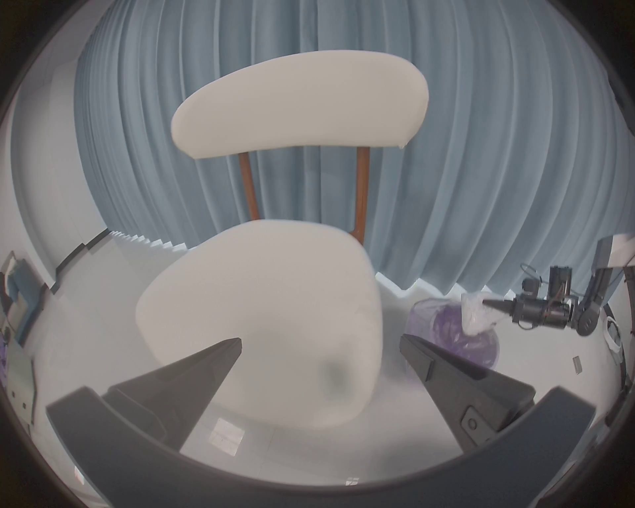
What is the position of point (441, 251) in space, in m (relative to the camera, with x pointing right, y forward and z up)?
(0.532, 0.637, 0.014)

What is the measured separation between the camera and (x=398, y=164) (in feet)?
1.613

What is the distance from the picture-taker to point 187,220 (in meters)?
0.860

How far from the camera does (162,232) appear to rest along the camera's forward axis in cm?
101.3

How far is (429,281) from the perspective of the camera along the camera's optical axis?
2.450 ft

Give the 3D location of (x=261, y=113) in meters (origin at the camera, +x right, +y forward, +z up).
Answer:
(-0.109, 0.263, 0.274)

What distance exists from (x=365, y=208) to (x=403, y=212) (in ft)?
0.955

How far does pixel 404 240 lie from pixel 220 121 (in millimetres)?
707

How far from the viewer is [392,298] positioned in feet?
2.434

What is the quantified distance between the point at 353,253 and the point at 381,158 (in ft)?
1.056

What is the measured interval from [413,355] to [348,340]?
0.438ft

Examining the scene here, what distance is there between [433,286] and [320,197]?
0.688 meters

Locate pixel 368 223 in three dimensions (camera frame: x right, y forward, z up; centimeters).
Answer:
(18.4, 59.4, 11.2)

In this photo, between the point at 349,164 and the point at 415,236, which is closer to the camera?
the point at 349,164

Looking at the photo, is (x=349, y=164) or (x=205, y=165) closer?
(x=349, y=164)

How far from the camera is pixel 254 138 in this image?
1.018 feet

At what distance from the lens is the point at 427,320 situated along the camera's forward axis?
0.409m

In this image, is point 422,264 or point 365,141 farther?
point 422,264

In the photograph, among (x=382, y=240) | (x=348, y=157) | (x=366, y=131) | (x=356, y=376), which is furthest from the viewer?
(x=382, y=240)

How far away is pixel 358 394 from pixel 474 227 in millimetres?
675

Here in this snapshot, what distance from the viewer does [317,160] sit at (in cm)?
48.1

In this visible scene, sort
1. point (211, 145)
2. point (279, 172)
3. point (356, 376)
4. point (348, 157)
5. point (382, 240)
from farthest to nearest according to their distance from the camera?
point (382, 240) > point (279, 172) > point (348, 157) > point (211, 145) > point (356, 376)

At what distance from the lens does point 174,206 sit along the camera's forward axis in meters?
0.803
